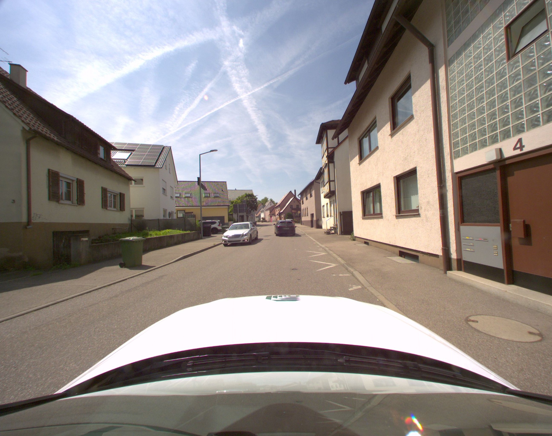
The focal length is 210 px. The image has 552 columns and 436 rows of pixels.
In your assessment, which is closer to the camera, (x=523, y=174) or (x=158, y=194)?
(x=523, y=174)

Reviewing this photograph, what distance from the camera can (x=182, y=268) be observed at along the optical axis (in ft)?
23.8

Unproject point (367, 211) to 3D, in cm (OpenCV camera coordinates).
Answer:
(431, -26, 1019)

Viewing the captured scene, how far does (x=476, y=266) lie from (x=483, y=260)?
26cm

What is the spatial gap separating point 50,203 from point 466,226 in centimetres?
1452

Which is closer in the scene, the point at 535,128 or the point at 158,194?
the point at 535,128

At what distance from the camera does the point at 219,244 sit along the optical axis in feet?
46.9

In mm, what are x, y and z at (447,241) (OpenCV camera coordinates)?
(3884, 571, 4772)

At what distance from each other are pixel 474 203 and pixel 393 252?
3663 mm

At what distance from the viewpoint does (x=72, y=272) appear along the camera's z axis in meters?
7.02

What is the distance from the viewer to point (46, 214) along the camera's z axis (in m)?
8.68

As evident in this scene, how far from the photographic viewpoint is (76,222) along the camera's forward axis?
34.3ft

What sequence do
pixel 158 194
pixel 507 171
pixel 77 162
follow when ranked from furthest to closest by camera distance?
pixel 158 194, pixel 77 162, pixel 507 171

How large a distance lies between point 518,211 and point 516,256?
0.73 m

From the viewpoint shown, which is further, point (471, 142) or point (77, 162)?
point (77, 162)

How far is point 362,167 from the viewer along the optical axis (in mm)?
10280

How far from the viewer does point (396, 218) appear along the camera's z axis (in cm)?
714

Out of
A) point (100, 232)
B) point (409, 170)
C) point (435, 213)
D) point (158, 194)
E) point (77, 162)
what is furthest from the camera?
point (158, 194)

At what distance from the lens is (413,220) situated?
20.1 ft

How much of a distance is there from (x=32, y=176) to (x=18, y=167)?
1.40 feet

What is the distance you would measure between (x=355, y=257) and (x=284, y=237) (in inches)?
418

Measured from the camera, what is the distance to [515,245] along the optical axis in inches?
134

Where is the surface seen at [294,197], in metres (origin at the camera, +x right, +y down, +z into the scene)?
(4.69, -6.13, 66.13)
